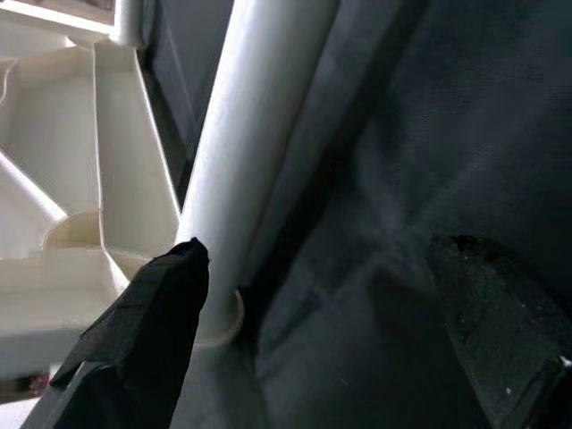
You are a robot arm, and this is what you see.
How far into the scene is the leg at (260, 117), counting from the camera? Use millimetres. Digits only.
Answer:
119
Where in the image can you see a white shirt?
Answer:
White shirt not found.
